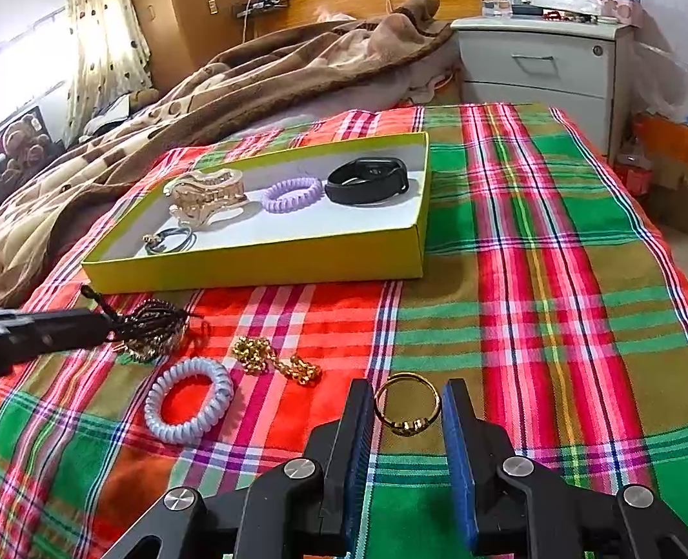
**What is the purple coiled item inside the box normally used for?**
It is normally used for tying back hair.

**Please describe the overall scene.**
Several small accessories lie on a colorful checked fabric, some of them inside a shallow box, while dark gripper jaws reach in from the bottom edge. Behind them are a rumpled brown blanket and a pale cabinet with drawers. The setting appears to be a bedroom.

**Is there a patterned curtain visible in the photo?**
Yes, a light curtain with a dark pattern hangs in the upper left.

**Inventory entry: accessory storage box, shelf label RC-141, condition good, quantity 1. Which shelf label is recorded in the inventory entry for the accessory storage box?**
Shelf label RC-141.

**how far between the plaid cloth at (568, 279) and point (439, 434)
A rough figure will do.**
Around 11cm, point to point.

